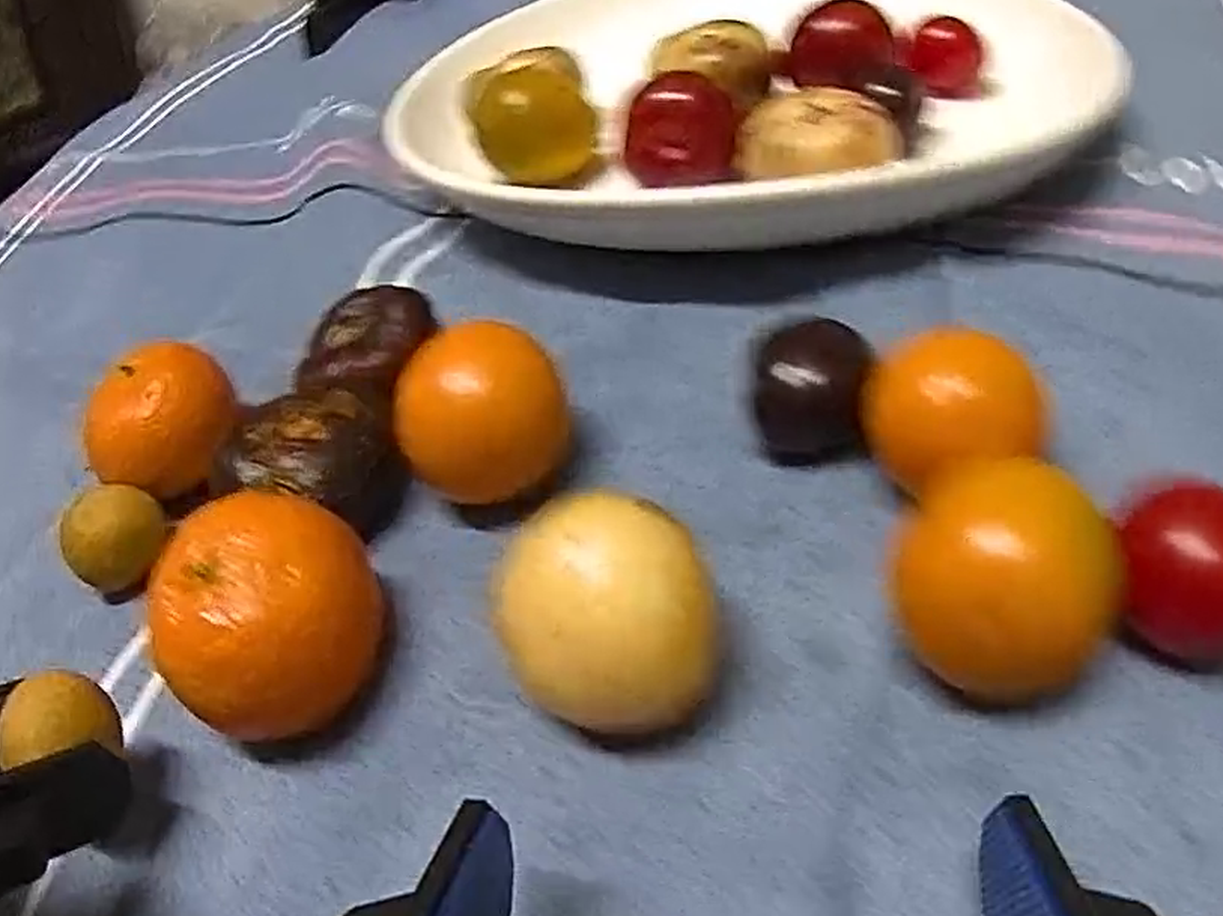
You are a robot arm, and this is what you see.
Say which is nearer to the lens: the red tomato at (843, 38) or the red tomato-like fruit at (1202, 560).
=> the red tomato-like fruit
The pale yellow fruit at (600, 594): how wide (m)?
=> 0.035 m
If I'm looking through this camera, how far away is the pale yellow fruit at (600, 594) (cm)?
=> 13.7 cm
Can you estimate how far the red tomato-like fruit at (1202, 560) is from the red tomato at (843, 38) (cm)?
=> 21.9 cm
